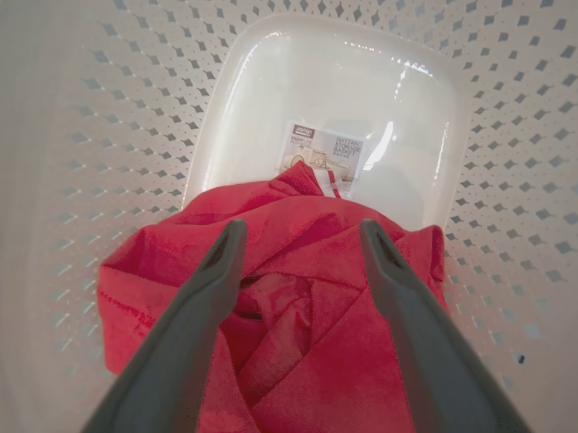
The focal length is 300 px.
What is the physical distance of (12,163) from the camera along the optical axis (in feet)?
0.424

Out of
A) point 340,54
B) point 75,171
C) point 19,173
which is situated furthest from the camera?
point 340,54

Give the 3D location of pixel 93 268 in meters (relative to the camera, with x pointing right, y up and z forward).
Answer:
(-0.116, -0.031, 0.183)

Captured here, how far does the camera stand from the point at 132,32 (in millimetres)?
161

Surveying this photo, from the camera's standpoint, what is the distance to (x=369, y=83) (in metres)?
0.205

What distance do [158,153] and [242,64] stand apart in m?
0.089

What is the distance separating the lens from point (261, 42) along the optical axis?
211 millimetres

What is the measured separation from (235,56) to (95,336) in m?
0.203

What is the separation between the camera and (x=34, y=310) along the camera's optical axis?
0.150 m

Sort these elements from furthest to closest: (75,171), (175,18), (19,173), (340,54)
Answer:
(340,54)
(175,18)
(75,171)
(19,173)

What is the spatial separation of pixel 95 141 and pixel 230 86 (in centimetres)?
10.1

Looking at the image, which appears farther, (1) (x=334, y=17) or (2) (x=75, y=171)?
(1) (x=334, y=17)

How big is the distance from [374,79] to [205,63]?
0.396 feet

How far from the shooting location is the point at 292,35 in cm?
20.5

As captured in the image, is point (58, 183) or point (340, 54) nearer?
point (58, 183)

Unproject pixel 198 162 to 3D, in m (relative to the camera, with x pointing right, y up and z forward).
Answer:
(-0.069, 0.042, 0.232)

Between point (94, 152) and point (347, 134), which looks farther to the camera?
point (347, 134)

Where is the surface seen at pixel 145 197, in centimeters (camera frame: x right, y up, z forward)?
(-9.9, 1.4, 21.2)

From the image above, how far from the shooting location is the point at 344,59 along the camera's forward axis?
0.670 ft

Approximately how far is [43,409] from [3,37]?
0.158 m

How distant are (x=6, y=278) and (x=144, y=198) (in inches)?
3.51

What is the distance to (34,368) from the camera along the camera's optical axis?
0.144 m

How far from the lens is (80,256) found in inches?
6.82
